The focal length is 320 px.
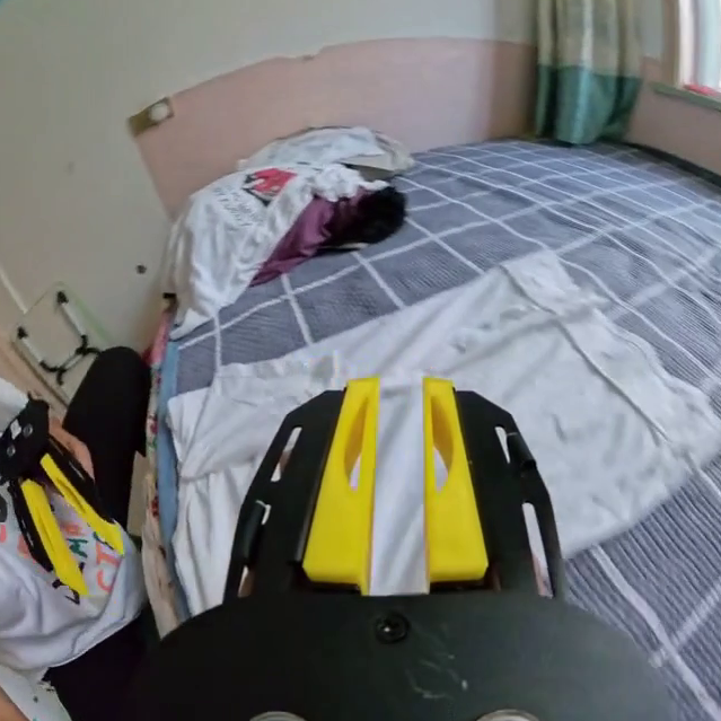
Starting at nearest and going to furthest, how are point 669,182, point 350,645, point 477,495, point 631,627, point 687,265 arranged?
point 350,645 < point 477,495 < point 631,627 < point 687,265 < point 669,182

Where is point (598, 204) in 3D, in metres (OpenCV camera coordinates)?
(0.551, -0.393, 0.570)

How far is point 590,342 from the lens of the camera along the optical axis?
33.2 centimetres

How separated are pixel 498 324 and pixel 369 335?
167 mm

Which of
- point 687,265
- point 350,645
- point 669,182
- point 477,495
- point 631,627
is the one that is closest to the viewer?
point 350,645

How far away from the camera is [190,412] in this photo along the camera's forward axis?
1.296 ft

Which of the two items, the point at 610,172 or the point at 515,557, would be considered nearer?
the point at 515,557

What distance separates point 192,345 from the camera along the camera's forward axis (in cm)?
53.1

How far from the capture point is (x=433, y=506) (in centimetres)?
6.8

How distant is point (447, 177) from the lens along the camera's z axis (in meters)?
0.841

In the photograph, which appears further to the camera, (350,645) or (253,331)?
(253,331)

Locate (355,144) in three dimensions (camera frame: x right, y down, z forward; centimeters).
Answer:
(-3.6, -64.9, 84.5)

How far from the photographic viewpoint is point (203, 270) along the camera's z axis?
22.51 inches

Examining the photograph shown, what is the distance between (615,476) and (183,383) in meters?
0.582

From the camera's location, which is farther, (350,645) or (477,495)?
(477,495)

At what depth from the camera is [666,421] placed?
0.232 m

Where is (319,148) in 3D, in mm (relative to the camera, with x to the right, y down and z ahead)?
(-142, -631, 841)

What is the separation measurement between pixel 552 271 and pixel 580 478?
307 mm

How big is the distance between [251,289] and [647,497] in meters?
0.680

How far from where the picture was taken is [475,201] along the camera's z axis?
675 millimetres

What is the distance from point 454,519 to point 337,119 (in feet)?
4.535

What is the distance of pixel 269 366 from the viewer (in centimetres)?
42.1

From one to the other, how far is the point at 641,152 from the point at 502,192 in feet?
3.169
